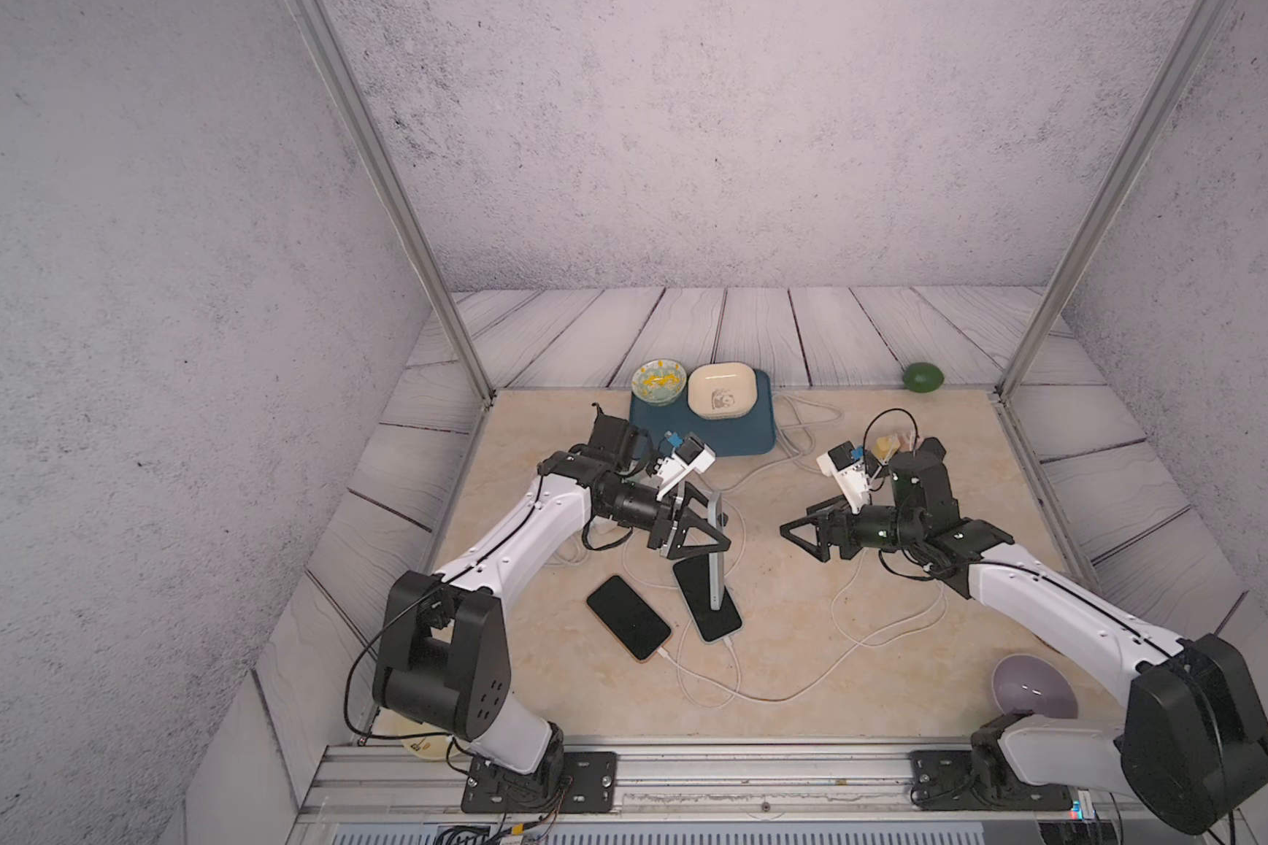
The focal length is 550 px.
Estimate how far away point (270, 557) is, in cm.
66.9
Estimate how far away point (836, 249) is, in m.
1.018
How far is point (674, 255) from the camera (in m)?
1.029
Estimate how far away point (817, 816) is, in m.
0.724
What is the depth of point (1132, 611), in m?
0.911
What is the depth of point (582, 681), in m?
0.842
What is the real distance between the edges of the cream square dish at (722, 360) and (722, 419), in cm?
13.6
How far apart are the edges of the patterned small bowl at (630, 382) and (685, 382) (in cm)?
11.9
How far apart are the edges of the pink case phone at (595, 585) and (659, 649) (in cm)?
15.4
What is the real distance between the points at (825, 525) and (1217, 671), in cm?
37.9
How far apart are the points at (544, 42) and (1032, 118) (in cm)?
73.5
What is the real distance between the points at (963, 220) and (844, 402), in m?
0.424
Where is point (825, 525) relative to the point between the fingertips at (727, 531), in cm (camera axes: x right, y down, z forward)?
12.5, -1.4, -3.4
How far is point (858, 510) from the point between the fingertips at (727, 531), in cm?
17.6
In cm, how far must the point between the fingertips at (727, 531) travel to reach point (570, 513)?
23.4
